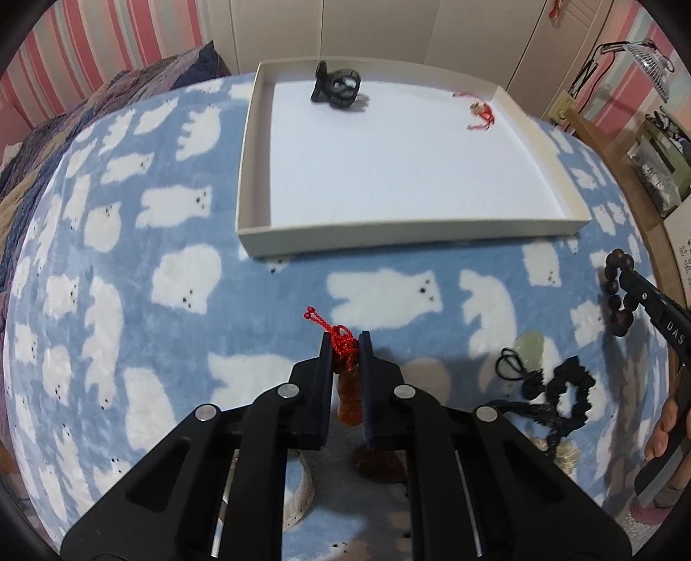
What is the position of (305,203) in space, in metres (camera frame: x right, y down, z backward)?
(-0.030, -0.055, -0.191)

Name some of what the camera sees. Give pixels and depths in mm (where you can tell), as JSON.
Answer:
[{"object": "red knotted cord pendant", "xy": [343, 345]}, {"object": "shallow white cardboard tray", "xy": [402, 229], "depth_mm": 163}]

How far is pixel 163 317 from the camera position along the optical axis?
15.0 centimetres

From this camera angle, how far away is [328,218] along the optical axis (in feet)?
0.619

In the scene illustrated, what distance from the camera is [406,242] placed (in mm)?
180

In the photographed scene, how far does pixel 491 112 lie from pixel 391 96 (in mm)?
150

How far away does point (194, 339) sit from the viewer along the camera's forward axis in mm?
148

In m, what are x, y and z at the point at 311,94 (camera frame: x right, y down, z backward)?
(-0.039, -0.202, -0.244)

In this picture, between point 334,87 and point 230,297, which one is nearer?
point 230,297

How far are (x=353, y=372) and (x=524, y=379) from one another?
0.453 feet

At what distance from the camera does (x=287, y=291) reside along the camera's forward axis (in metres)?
0.167

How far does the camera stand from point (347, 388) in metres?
0.109

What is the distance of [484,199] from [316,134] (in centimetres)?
16.6

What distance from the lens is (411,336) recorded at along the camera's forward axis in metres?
0.165

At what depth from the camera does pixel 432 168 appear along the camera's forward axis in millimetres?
220

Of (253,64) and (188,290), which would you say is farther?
(253,64)

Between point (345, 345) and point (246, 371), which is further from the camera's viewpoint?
point (246, 371)

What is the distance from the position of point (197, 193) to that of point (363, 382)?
193 mm
